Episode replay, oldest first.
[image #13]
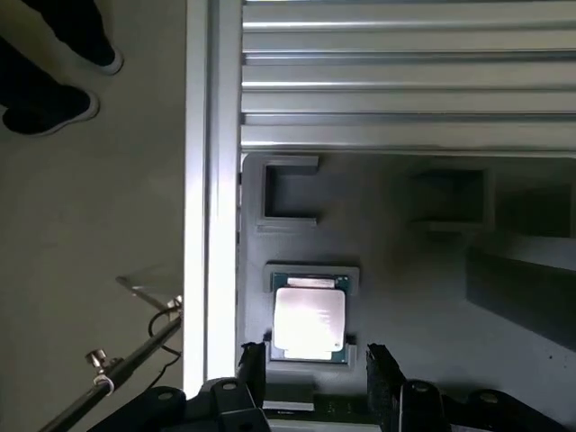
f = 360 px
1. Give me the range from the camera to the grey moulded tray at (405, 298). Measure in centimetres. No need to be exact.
22
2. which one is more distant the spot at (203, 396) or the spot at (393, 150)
spot at (393, 150)
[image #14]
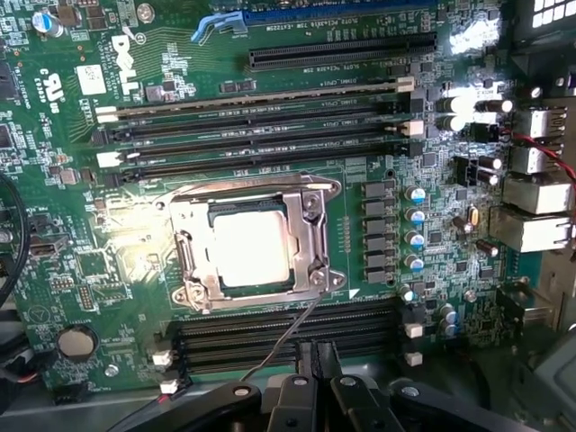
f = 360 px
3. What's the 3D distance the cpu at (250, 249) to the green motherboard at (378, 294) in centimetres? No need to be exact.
9
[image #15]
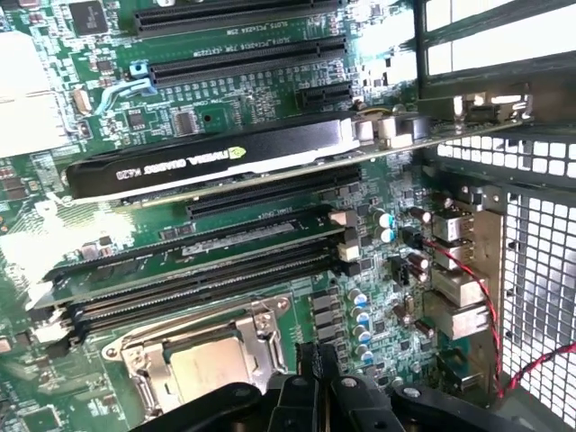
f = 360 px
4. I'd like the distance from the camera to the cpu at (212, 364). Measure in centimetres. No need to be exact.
20
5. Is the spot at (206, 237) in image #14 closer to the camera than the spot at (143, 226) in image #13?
Yep.
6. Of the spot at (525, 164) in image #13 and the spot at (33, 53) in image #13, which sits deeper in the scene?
spot at (33, 53) in image #13
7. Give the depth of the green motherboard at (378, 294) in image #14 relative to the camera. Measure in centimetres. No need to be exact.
22
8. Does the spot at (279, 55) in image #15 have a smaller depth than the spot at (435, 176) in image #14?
Yep.
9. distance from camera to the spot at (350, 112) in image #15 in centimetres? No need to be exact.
12
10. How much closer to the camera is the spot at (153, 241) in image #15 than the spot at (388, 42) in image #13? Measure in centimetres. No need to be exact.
5
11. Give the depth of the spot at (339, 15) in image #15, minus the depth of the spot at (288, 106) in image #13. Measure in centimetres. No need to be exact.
-7
